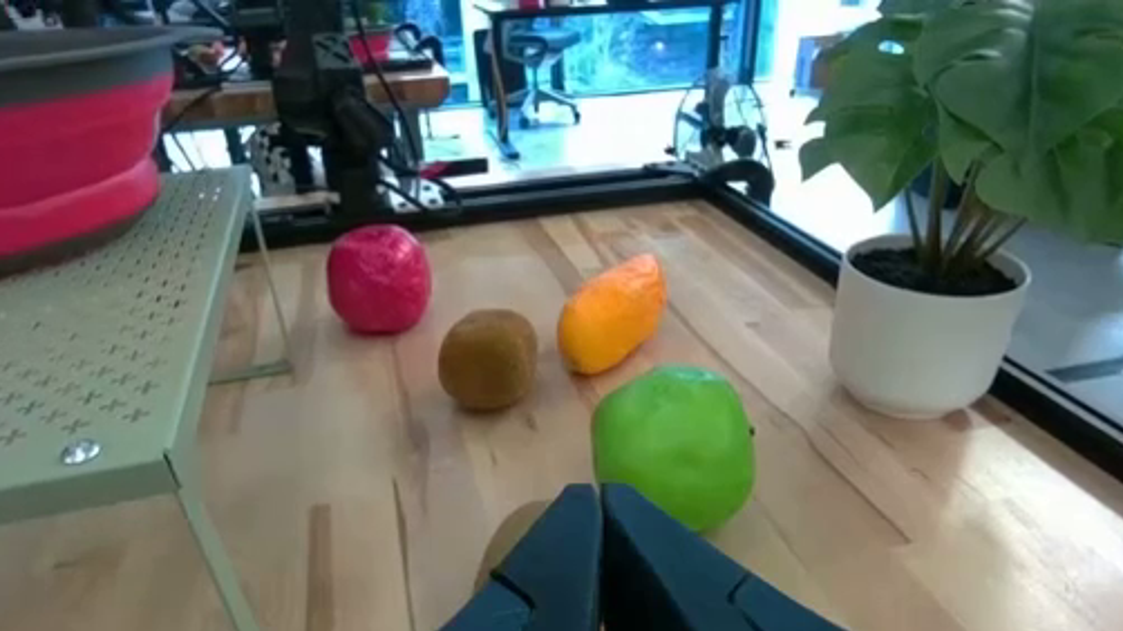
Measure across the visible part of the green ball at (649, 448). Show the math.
Physical span ≈ 6.9 cm
Edges: (593, 448), (752, 448)
Apparent span = 752 - 593 = 159 px
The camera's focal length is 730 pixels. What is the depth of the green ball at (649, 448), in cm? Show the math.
Distance = focal length · physical span / apparent span = 730 · 6.9 / 159 = 31.7 cm
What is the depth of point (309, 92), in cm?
64.2
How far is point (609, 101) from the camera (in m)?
4.548
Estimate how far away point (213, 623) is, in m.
0.313
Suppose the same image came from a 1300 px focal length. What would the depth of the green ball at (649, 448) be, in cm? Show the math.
Distance = focal length · physical span / apparent span = 1300 · 6.9 / 159 = 56.4 cm
